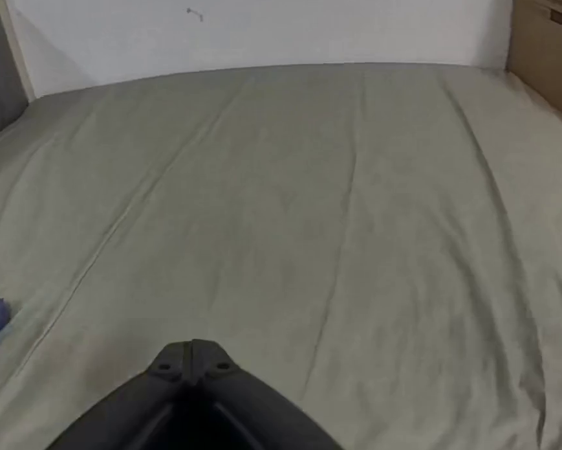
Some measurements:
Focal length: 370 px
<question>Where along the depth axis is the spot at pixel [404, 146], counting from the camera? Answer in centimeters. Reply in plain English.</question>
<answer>The z-distance from the camera to the spot at pixel [404, 146] is 57.9cm.</answer>
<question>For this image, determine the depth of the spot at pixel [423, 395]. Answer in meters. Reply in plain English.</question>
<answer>The estimated depth of the spot at pixel [423, 395] from the camera is 0.281m.</answer>
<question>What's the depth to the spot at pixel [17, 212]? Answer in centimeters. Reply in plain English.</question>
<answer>The depth of the spot at pixel [17, 212] is 47.2cm.</answer>
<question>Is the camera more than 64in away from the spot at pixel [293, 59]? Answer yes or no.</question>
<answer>No</answer>
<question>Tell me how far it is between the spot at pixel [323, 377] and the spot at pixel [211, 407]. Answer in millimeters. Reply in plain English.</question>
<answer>The spot at pixel [323, 377] and the spot at pixel [211, 407] are 238mm apart.</answer>
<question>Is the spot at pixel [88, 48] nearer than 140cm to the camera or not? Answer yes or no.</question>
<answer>Yes</answer>
